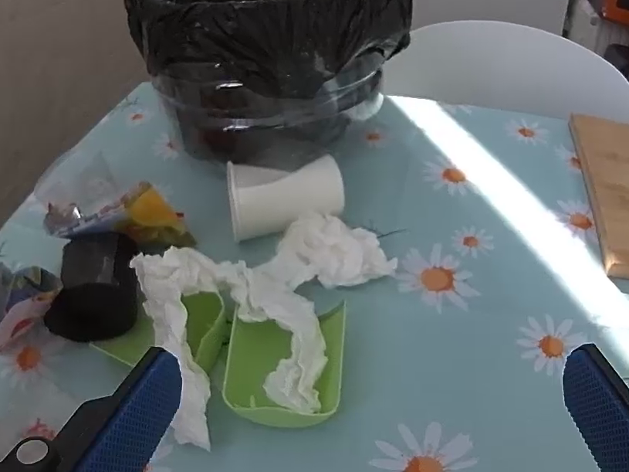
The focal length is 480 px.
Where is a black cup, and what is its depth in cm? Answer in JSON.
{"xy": [92, 287], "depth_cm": 28.8}
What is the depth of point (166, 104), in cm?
40.6
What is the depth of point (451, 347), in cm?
32.1
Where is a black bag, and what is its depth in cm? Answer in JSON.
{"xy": [266, 52], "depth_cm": 33.7}
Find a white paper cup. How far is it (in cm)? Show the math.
Location: (286, 195)
Opposite edges: (229, 203), (344, 190)
Span in the image = sqrt((344 - 229)^2 + (203 - 190)^2) = 116 px
Actual span: about 9.3 cm
Depth = focal length * actual span / span in the image = 480 * 9.3 / 116 = 38.5 cm
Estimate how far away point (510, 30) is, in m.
0.613
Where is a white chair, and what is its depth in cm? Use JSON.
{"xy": [521, 67], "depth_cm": 61.4}
